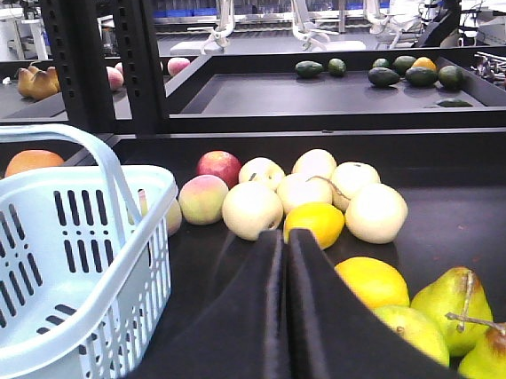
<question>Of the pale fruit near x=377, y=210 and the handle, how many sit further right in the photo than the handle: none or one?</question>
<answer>one</answer>
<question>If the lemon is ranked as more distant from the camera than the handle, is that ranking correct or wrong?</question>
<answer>correct</answer>
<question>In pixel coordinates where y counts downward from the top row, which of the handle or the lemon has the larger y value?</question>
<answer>the lemon</answer>
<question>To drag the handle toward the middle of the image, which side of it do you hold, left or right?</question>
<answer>right</answer>
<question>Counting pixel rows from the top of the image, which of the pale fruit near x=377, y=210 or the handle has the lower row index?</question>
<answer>the handle</answer>
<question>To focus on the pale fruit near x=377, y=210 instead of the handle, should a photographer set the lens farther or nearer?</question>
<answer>farther</answer>
